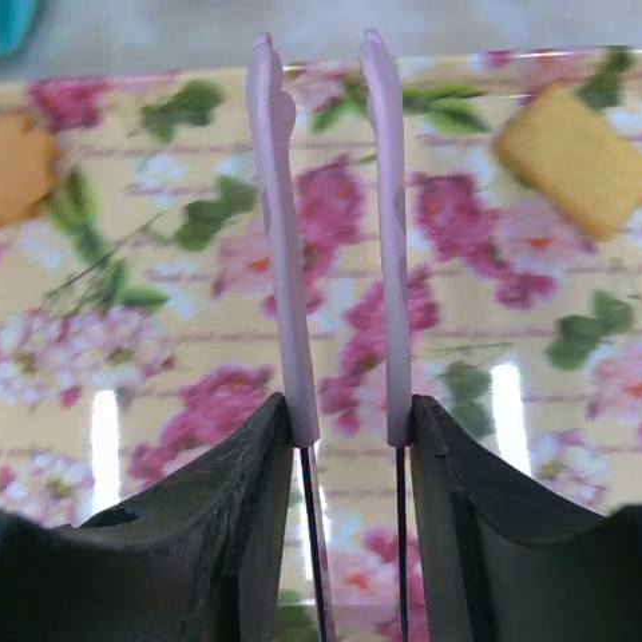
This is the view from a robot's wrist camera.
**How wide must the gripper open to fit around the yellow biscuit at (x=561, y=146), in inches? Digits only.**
1.4

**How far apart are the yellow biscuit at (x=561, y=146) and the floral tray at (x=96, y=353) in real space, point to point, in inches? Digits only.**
7.6

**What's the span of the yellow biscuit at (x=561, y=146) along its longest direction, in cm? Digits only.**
5.5

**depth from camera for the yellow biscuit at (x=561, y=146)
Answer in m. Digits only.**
0.215

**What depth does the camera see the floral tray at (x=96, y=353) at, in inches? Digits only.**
8.8

